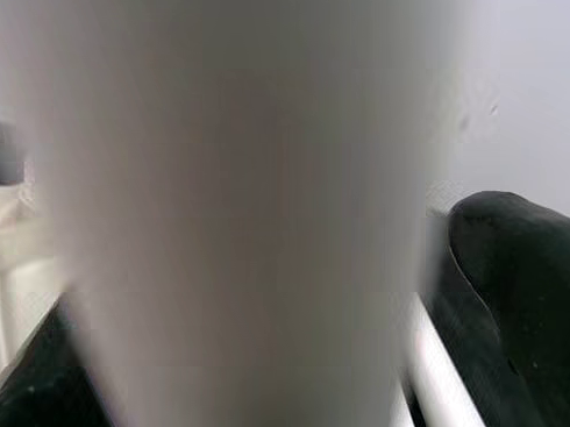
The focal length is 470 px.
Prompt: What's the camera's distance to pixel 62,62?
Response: Around 11.8 cm.

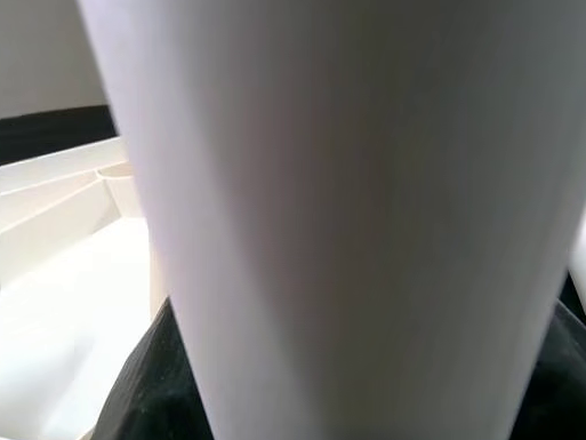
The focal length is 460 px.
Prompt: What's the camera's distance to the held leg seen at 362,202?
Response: Around 4.7 cm.

